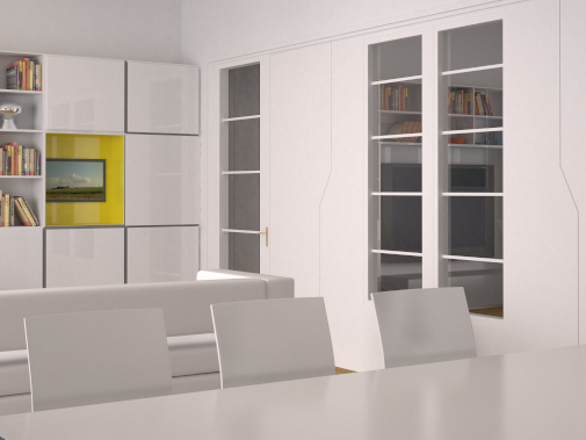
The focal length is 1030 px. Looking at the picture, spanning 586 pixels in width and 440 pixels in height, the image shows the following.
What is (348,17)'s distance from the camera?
7.56 meters

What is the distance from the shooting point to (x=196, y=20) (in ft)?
31.4

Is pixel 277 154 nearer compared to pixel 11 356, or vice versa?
pixel 11 356

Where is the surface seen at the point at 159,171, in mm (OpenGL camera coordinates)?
(-1205, 442, -9303)

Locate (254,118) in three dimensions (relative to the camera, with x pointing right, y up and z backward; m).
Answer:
(-0.36, 0.95, -9.67)

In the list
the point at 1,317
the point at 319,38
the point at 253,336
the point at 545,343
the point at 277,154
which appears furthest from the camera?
the point at 277,154

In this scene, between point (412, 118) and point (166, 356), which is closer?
point (166, 356)

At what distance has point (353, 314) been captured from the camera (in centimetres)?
758

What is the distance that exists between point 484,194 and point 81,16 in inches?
178

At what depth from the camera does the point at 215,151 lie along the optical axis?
9273mm

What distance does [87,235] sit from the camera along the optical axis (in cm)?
895

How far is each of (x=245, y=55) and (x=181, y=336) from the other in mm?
3722

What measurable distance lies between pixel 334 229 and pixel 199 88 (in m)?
2.49

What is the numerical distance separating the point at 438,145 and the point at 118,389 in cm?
387

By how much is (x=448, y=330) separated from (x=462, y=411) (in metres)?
1.34

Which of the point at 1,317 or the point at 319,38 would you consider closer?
the point at 1,317

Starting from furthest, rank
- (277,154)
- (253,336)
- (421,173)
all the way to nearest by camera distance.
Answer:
(277,154) > (421,173) > (253,336)

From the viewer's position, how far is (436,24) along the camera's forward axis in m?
6.75

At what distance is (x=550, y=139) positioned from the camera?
5934mm

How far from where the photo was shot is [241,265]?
9627 millimetres

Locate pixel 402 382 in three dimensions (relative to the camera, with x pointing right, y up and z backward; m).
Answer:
(0.34, -0.51, -3.24)

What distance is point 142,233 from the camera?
9.23m

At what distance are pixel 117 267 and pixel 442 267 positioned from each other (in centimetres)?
343
